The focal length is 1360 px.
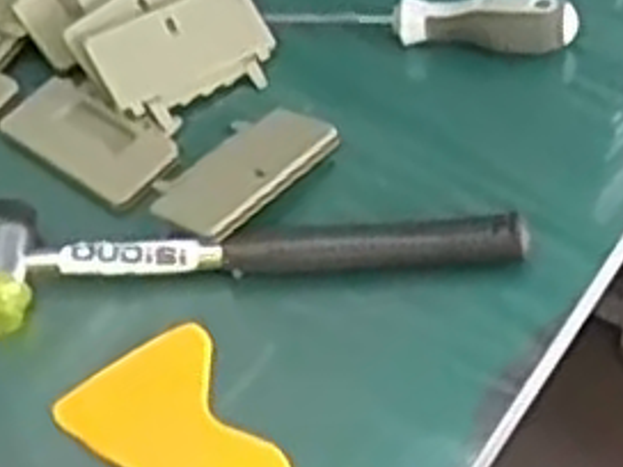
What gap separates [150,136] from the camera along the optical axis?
663mm

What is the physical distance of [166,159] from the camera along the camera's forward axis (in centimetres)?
65.5

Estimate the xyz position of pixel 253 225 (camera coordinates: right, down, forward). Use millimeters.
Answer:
(-25, -3, 607)

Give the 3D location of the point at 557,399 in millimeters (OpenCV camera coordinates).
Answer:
(248, 167, 1351)

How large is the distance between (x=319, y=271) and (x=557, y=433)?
0.788 meters

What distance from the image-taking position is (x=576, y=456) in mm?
1329

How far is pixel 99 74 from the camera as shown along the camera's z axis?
66.6 cm

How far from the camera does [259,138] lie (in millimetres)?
640

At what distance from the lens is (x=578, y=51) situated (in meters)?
0.792

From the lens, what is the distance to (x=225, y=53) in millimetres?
679

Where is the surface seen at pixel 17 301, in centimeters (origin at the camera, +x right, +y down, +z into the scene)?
(-12.7, 3.0, 59.9)

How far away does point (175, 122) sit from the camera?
2.184ft

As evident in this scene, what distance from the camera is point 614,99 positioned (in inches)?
31.11

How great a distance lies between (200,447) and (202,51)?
21.2 cm
